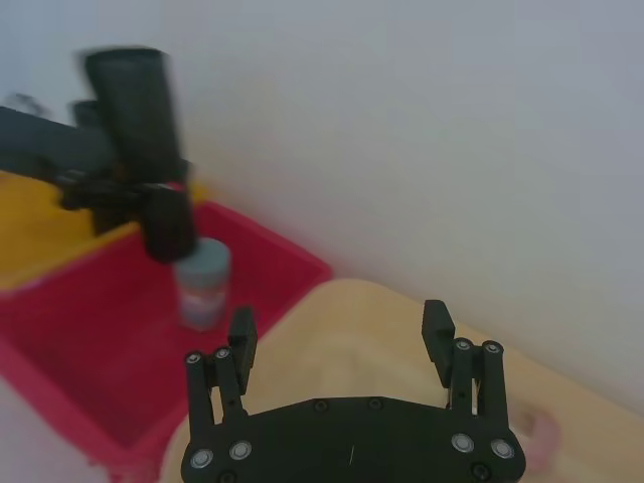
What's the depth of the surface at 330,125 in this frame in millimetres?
368 millimeters.
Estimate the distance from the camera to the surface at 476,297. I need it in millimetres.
349 millimeters.
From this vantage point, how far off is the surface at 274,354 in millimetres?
312 millimeters.
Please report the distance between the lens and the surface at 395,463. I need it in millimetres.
98 millimeters.
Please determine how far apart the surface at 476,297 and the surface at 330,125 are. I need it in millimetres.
204 millimeters.
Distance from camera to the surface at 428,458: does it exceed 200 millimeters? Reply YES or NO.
NO.
